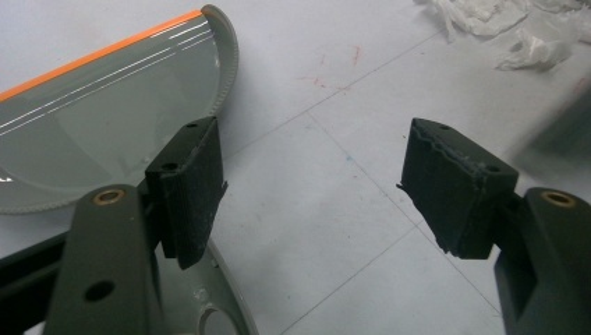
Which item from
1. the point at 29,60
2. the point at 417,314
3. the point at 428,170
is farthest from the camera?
the point at 29,60

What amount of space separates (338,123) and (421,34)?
0.102m

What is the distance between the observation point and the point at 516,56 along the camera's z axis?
202 millimetres

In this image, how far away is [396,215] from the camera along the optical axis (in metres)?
0.155

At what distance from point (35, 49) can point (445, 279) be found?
32.4cm

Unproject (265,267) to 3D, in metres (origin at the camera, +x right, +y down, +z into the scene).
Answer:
(-0.015, 0.048, 0.146)

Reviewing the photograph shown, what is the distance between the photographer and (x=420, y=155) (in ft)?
0.330

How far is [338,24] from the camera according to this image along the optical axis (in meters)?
0.230

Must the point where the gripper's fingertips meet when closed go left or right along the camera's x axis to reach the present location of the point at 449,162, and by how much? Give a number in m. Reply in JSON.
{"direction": "right", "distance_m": 0.039}

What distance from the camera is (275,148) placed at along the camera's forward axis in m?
0.179

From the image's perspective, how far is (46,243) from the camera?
0.067 metres

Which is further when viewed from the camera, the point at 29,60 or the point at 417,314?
the point at 29,60

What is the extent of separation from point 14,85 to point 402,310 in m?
0.288

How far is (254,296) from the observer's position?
140 millimetres

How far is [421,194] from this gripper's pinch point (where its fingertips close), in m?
0.041

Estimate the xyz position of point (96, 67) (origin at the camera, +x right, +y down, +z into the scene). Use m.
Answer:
(-0.144, -0.072, 0.217)

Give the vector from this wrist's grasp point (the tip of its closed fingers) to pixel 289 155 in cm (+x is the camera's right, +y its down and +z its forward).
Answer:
(-0.8, -0.2, 6.8)

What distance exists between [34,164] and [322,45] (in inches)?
7.94

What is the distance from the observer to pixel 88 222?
0.066m

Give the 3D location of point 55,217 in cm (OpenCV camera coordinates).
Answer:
(-13.1, 2.7, 16.3)

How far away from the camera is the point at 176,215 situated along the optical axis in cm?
7.9

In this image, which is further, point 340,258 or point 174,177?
point 340,258

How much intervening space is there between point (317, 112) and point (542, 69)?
0.150 m

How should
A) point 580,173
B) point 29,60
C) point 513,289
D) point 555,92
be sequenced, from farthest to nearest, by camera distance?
point 29,60, point 555,92, point 580,173, point 513,289

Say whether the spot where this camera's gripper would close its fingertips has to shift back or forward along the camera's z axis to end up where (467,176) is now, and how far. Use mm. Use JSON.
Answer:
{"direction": "back", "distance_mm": 29}

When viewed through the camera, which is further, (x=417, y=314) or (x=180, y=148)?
(x=417, y=314)

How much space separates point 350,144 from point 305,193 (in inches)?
1.59
